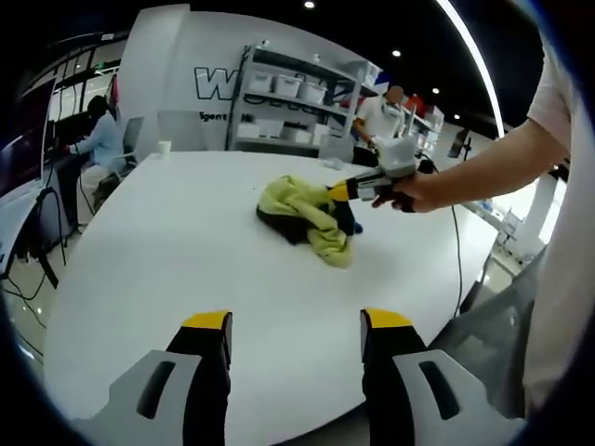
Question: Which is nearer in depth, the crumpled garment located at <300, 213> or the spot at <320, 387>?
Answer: The spot at <320, 387>.

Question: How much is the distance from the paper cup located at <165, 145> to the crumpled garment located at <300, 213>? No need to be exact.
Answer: 79 centimetres.

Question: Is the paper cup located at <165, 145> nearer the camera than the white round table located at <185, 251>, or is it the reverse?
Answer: The white round table.

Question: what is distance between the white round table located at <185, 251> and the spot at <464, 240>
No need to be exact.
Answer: 99 centimetres.

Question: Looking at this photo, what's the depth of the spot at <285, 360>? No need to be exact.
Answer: 19 centimetres.

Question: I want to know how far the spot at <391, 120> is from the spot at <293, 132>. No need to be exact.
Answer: 137 centimetres.

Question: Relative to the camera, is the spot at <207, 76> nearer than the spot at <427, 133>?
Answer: Yes.

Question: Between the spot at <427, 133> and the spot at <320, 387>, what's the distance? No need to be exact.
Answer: 542 centimetres.

